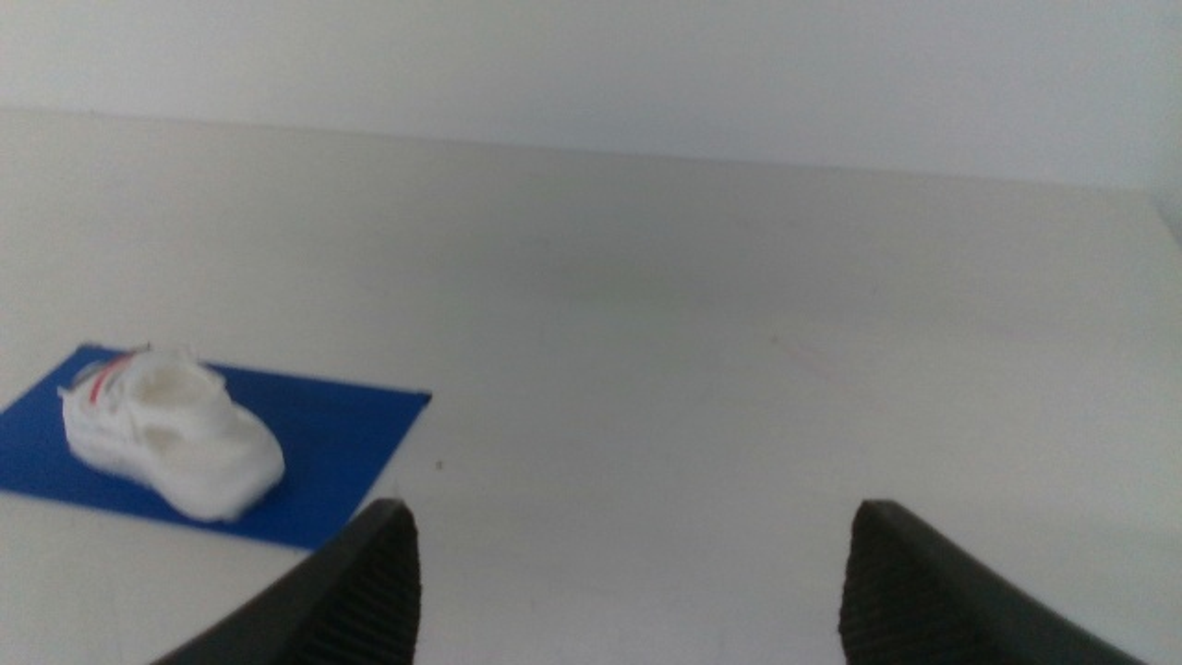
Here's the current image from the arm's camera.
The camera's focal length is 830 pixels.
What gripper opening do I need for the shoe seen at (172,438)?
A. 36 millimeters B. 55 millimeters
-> B
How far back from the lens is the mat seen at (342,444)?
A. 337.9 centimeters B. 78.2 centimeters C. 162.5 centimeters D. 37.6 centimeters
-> D
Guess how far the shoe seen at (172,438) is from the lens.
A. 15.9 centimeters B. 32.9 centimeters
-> B
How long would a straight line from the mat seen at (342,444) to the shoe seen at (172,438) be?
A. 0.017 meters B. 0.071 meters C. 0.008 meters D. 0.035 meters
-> B
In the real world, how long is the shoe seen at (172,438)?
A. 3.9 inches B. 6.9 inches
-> A
